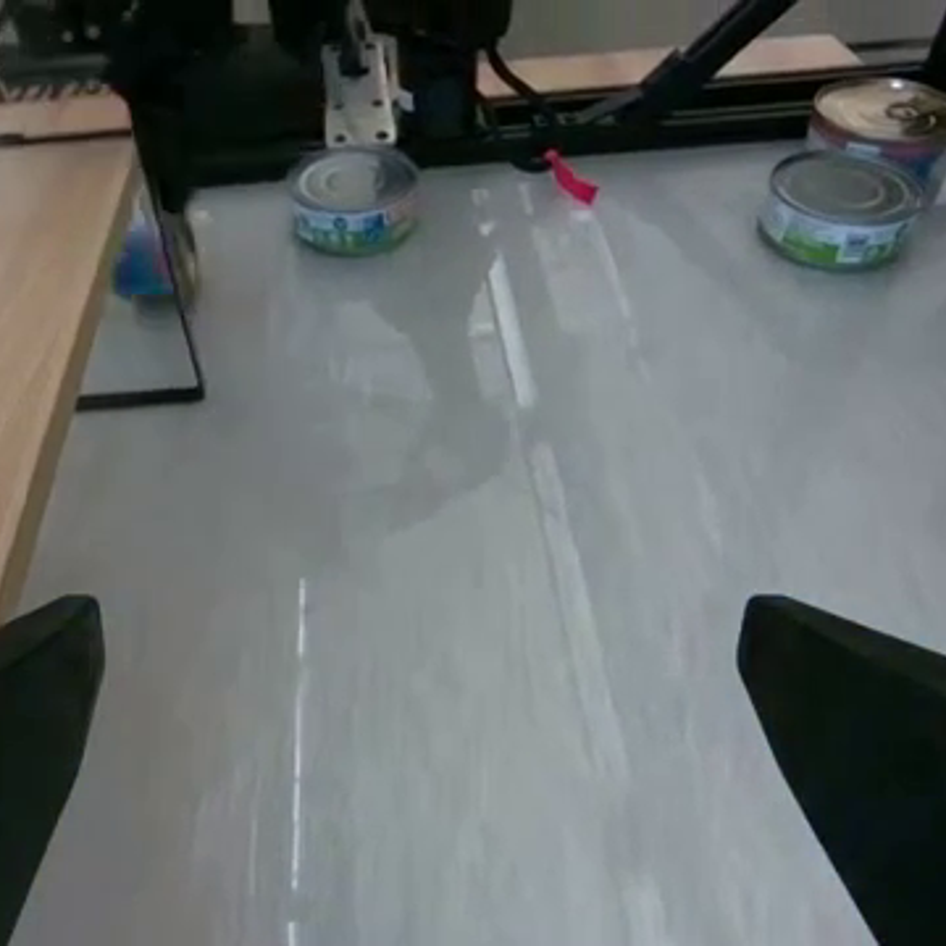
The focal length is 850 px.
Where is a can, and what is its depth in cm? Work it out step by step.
Pixel: (847, 201)
Edges: (771, 195), (909, 229)
Span in pixels = sqrt((909 - 771)**2 + (229 - 195)**2) = 142 px
Actual span ~ 7.8 cm
Distance = focal length * actual span / span in pixels = 850 * 7.8 / 142 = 46.7 cm
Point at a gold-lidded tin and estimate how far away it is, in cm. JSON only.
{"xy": [886, 119], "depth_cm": 54.0}
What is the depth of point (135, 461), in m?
0.443
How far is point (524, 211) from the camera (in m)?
0.576
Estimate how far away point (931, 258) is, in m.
0.511
